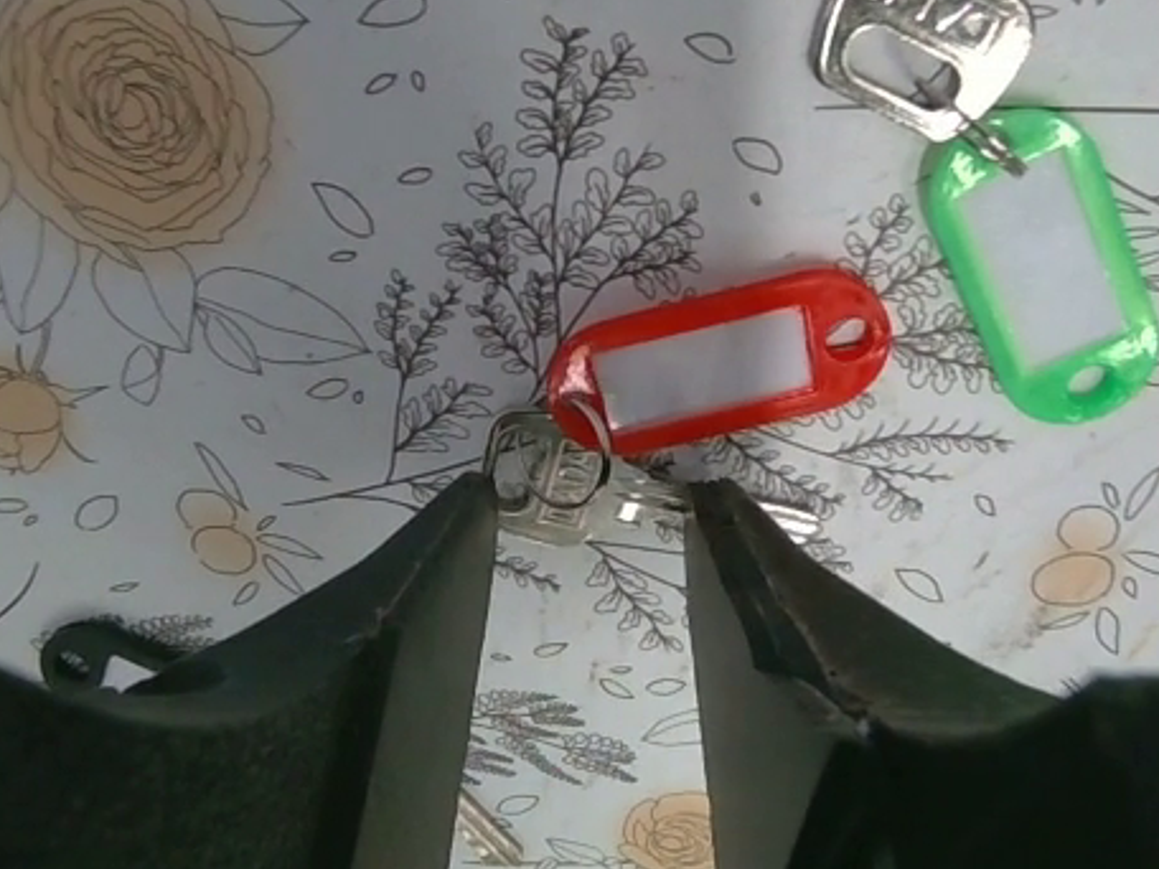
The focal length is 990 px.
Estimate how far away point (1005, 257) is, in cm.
13.1
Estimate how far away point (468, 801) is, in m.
0.189
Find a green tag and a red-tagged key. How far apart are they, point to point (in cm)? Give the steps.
Green tag: at (1035, 245), depth ≈ 13.0 cm
Red-tagged key: at (740, 359), depth ≈ 14.1 cm
Gap across the image ≈ 4.0 cm
Depth gap = 14.1 - 13.0 = 1.1 cm
Straight-line distance = √(gap across the image² + depth gap²) = √(4.0² + 1.1²) = 4.1 cm
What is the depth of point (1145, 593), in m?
0.158
